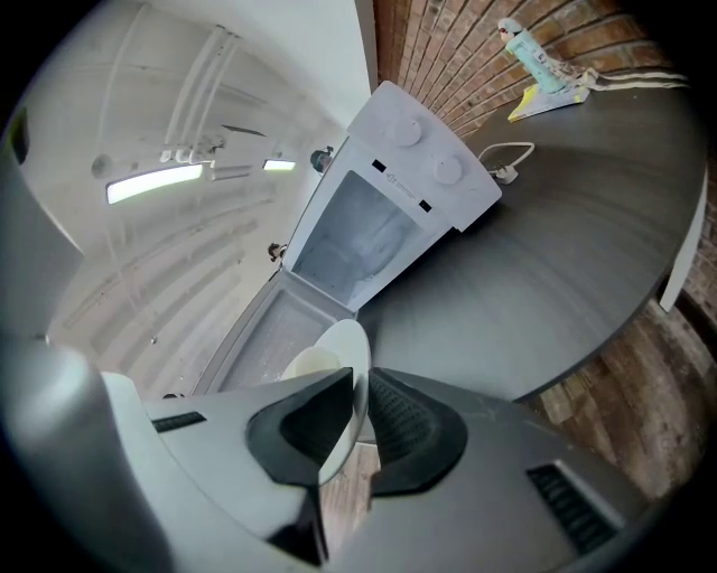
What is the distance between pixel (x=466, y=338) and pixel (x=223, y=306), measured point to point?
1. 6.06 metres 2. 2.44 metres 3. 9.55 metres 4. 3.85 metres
1
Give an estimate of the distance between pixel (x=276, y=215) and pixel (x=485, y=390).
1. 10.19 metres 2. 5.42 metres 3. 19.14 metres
2
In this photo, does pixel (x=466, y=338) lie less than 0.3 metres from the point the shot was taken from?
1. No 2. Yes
2
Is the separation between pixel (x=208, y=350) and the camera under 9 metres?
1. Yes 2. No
1
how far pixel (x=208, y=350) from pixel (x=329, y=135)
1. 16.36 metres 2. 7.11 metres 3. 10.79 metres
2
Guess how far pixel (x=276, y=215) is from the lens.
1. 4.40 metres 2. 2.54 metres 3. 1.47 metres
1
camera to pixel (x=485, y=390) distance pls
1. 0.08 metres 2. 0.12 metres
2
